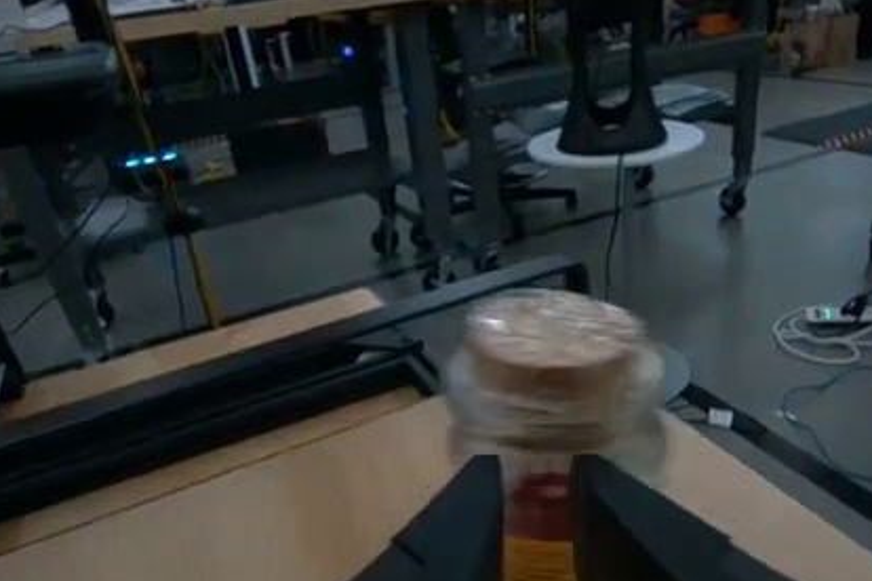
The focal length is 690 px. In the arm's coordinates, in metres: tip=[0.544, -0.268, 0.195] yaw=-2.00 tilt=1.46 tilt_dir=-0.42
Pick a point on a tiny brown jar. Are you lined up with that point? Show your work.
Tiny brown jar: at (552, 363)
Going straight down, the gripper lands at: (536, 482)
Offset right in the image ~ 0.004 m
Offset up in the image ~ 0.004 m
Image right, in the arm's axes = (cos(yaw), sin(yaw)) = (cos(-2.00), sin(-2.00)) = (-0.416, -0.909)
Image up, in the arm's axes = (-sin(yaw), cos(yaw)) = (0.909, -0.416)
Move = offset right * image right + offset up * image up = 0.004 * (-0.416, -0.909) + 0.004 * (0.909, -0.416) = (0.002, -0.005) m
Target = tip + move = (0.544, -0.268) + (0.002, -0.005) = (0.546, -0.273) m
Length of the move = sqrt(0.002**2 + (-0.005)**2) = 0.005 m
Lined up (within 0.02 m)? 0.005 < 0.02, so yes
